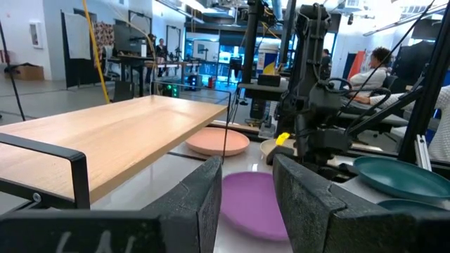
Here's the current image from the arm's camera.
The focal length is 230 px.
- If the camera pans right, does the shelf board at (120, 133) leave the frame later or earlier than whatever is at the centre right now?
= earlier
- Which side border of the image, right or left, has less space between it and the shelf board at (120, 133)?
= left
